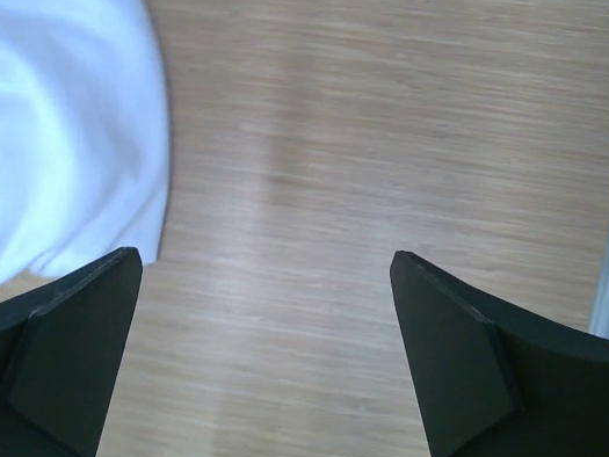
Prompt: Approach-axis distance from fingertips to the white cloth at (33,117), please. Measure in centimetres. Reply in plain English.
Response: The white cloth at (33,117) is 17.5 centimeters ahead.

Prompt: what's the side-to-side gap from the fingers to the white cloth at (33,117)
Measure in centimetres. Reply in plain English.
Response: Maybe 17.1 centimeters left.

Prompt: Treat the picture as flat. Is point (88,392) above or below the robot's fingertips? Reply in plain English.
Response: In the picture, point (88,392) is below the robot's fingertips.

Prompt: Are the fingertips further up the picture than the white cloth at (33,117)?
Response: No.

